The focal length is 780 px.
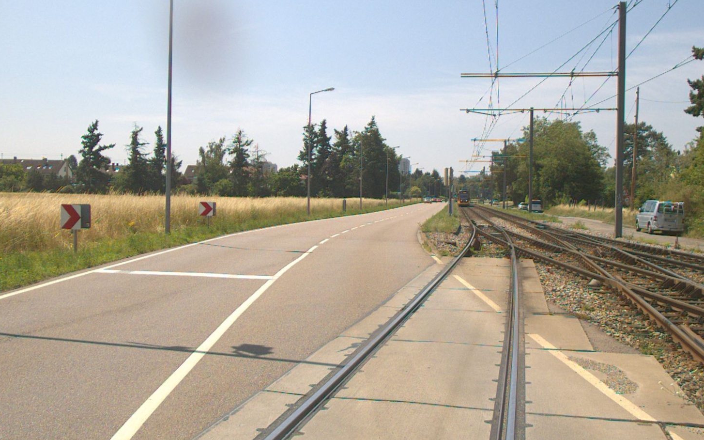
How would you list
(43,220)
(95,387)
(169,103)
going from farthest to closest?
(169,103)
(43,220)
(95,387)

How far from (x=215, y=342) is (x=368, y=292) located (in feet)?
15.7

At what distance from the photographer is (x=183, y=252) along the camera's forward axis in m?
19.6

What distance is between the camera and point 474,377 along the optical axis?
22.9 feet

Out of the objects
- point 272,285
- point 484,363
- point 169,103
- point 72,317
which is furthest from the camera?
point 169,103

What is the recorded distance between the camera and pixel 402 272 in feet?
53.4

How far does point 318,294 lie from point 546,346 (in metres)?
4.80

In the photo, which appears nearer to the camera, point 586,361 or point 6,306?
point 586,361

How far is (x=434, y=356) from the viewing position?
7824 millimetres

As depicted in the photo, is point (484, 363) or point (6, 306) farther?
point (6, 306)

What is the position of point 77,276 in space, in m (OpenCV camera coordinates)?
(-4.94, 0.97, 14.04)

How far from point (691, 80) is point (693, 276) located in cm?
5013

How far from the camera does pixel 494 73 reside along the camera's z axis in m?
38.1

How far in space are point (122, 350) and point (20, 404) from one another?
2.11 metres

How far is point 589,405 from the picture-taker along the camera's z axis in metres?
6.10

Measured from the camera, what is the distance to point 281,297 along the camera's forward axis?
469 inches

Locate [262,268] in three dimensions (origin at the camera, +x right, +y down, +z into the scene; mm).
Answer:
(-1862, 959, 16261)

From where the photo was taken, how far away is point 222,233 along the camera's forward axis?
1131 inches

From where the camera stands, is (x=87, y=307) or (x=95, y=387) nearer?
(x=95, y=387)

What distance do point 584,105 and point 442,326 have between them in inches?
1206

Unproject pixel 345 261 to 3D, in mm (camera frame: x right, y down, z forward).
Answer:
(-145, 936, 18460)

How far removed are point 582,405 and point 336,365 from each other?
2.32 meters

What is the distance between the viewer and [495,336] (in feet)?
29.5
